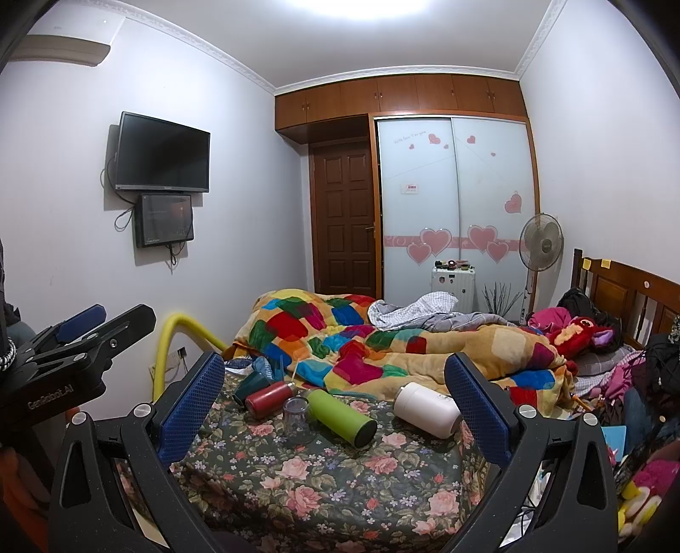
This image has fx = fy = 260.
Seen from the camera, point (469, 214) lies at a depth of 2.0 meters.
Seen from the camera, point (184, 79) lies at a depth of 1.2 meters.
Seen from the camera, point (395, 307) lies at a depth of 1.3 meters.
Seen from the camera, point (241, 354) lies at a depth of 1.1 meters.
Seen from the camera, point (250, 78) lies at a depth of 1.9 meters.
Seen from the camera, point (151, 166) lies at a depth of 1.1 meters.
Along the camera's viewing axis, point (543, 223) is 1.4 meters out.
